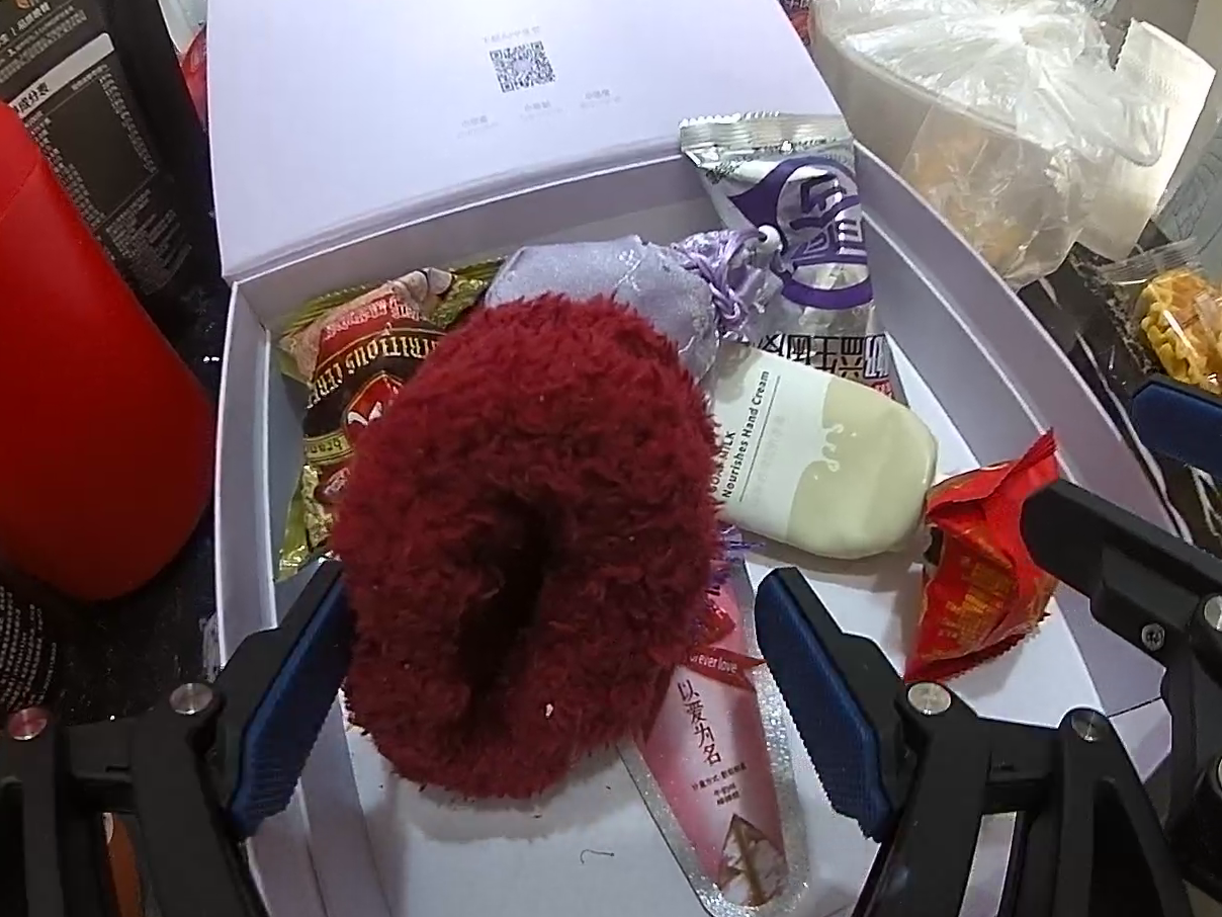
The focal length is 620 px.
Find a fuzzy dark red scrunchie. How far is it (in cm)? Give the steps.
Position in the image: (527, 529)
Edge pixels: (339, 559), (720, 534)
Span in the image = √((720 - 339)² + (559 - 534)²) = 382 px
Actual span ≈ 6.3 cm
Distance from the camera = focal length × actual span / span in the image = 620 × 6.3 / 382 = 10.2 cm
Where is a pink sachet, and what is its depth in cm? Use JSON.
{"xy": [717, 773], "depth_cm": 12.6}
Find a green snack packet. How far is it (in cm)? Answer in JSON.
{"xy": [344, 367], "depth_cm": 14.6}
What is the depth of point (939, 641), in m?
0.13
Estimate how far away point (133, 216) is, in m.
0.20
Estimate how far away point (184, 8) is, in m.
0.29
